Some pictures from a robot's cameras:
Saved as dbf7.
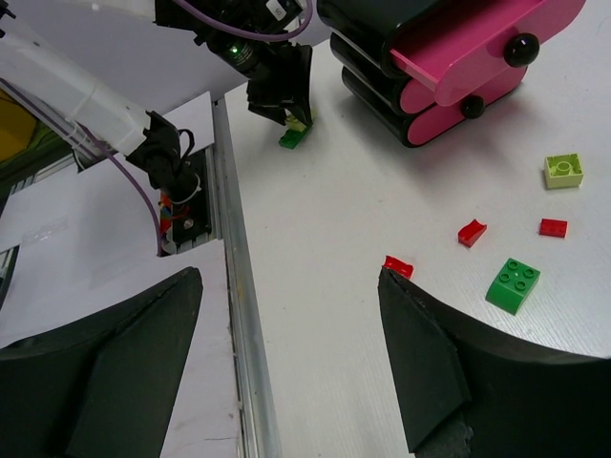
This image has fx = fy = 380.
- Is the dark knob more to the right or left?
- Right
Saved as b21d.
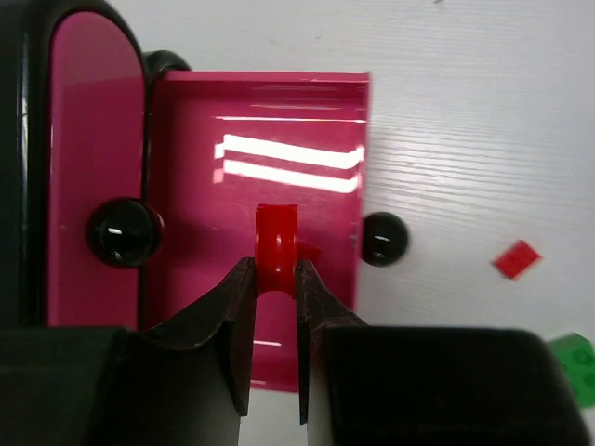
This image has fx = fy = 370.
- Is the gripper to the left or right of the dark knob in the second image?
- Right
